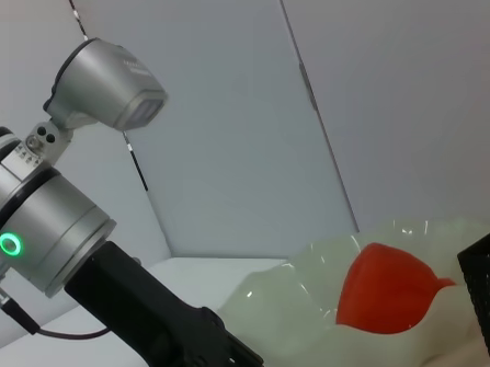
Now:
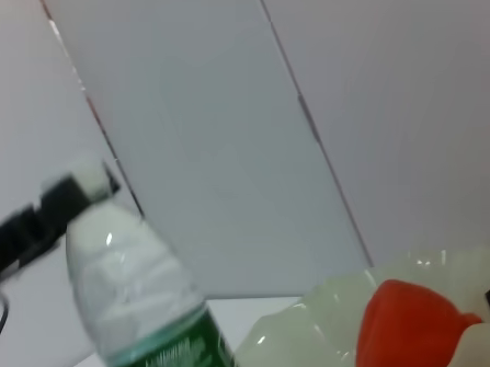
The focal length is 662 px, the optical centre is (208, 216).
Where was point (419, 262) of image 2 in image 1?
[403, 231]
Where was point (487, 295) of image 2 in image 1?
[458, 255]
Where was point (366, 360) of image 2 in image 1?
[346, 314]
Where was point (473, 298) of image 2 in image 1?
[449, 265]
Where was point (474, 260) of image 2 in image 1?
[453, 230]
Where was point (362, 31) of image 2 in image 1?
[365, 4]
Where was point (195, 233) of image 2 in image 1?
[190, 193]
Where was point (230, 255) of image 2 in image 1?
[223, 216]
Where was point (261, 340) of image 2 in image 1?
[249, 294]
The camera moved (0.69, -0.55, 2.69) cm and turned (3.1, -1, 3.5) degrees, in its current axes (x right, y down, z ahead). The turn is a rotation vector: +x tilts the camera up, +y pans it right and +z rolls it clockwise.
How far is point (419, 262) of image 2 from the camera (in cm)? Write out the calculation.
Match in image 1: (403, 231)
Lens distortion: small
Corrected for the turn = (403, 231) rotated by (-3.1, 1, -3.5) degrees = (418, 255)
Disparity in y = 255 - 262 = -7 px, too small to triangulate
Estimated depth: about 53.2 cm
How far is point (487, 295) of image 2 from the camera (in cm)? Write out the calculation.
Match in image 1: (458, 255)
Lens distortion: small
Corrected for the turn = (458, 255) rotated by (-3.1, 1, -3.5) degrees = (475, 276)
Disparity in y = 276 - 295 = -19 px
Pixels from centre = 276 - 216 = 60 px
Depth = (focal length * move down - pixels from centre * move ahead) / disparity = (662 * (-0.55) - 60 * 2.69) / (-19) = (-364.1 - 161.4) / (-19) = -525.5 / (-19) = 27.7 cm
